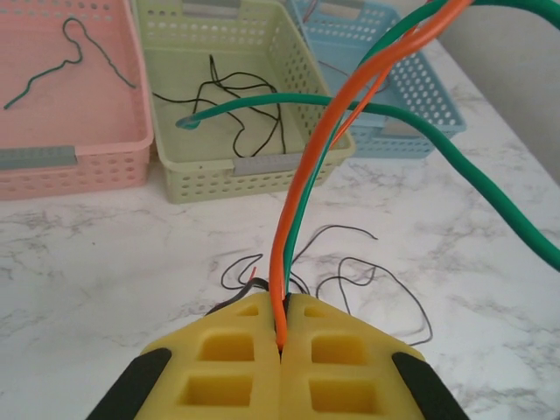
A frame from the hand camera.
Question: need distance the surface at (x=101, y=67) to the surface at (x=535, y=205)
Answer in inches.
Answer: 27 inches

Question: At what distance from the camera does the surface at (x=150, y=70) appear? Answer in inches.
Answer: 18 inches

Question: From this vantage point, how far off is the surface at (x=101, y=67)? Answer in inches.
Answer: 17 inches

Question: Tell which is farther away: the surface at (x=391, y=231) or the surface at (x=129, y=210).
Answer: the surface at (x=391, y=231)

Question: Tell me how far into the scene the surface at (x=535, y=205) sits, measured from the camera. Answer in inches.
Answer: 22 inches

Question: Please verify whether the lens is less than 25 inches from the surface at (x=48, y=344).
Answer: yes

